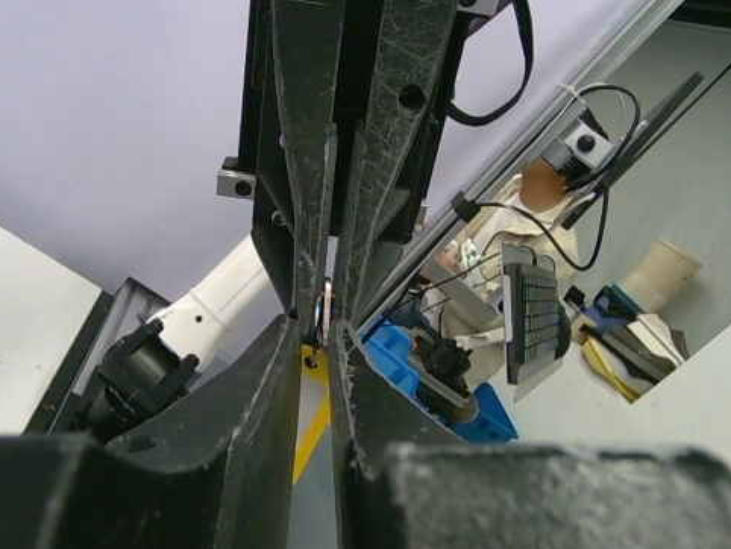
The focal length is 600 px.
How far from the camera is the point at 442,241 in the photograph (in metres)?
0.82

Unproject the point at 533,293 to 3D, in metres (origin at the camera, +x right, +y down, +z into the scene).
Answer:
(0.209, 0.023, 0.760)

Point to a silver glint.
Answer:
(325, 307)

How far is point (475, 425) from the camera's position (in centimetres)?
257.9

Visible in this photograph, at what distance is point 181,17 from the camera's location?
69.3 cm

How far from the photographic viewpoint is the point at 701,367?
2319 millimetres

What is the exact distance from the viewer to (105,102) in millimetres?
724

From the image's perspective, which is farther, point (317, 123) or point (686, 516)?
point (317, 123)

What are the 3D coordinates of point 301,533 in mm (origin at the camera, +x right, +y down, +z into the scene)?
(-78, 312, 722)

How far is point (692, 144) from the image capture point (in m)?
3.23

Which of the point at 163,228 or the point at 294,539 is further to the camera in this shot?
the point at 163,228

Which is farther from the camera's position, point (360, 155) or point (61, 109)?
point (61, 109)

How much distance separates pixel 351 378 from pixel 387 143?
0.09 m

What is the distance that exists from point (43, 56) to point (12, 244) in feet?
0.77

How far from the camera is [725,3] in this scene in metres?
3.40

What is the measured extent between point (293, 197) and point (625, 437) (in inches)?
99.90

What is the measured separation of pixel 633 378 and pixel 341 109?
2630mm

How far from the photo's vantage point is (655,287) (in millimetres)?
2777
